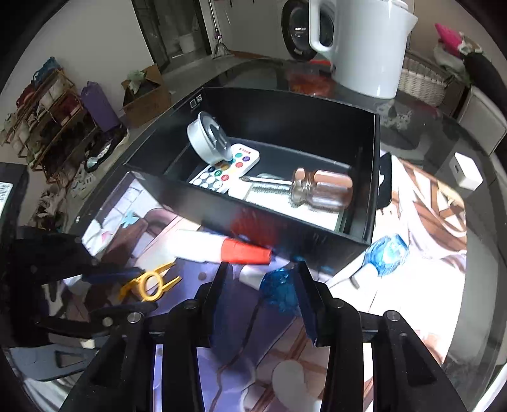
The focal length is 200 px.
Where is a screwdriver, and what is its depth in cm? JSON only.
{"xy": [326, 190], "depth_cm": 12.3}
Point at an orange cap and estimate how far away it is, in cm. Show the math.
Pixel: (234, 252)
Edges: (221, 248), (270, 260)
Size in the image = √((270 - 221)² + (260 - 248)²) = 50 px
True size ≈ 3.7 cm
Depth = focal length · true size / size in the image = 200 · 3.7 / 50 = 14.8 cm
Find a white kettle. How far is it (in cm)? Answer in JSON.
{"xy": [368, 69], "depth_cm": 22.7}
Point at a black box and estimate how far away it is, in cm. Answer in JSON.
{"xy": [294, 131], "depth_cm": 17.2}
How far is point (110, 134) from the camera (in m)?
0.61
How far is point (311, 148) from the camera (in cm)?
18.2
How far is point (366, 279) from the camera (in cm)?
12.7
